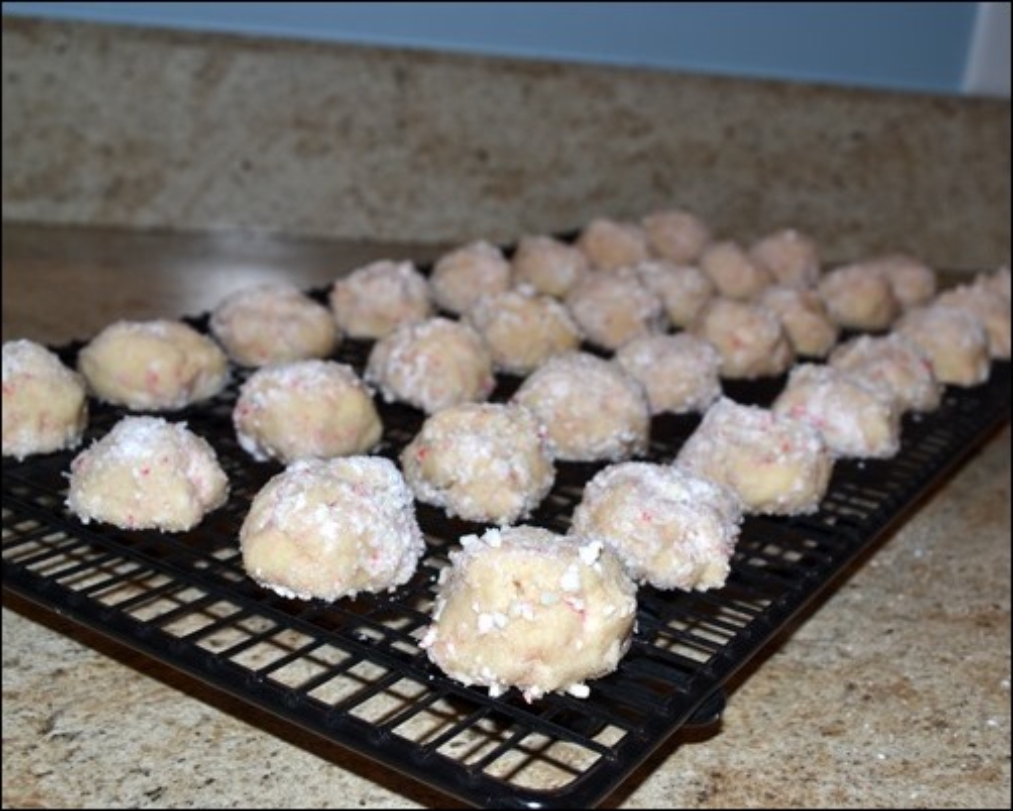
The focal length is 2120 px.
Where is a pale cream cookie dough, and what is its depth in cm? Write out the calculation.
Pixel: (531, 612)
Opposite edges: (432, 620), (634, 606)
Apparent size = sqrt((634 - 432)^2 + (620 - 606)^2) = 202 px
Physical size ≈ 3.8 cm
Distance = focal length * physical size / apparent size = 2120 * 3.8 / 202 = 39.9 cm
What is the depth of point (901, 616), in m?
0.51
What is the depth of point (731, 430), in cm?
50.5
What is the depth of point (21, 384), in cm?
49.2
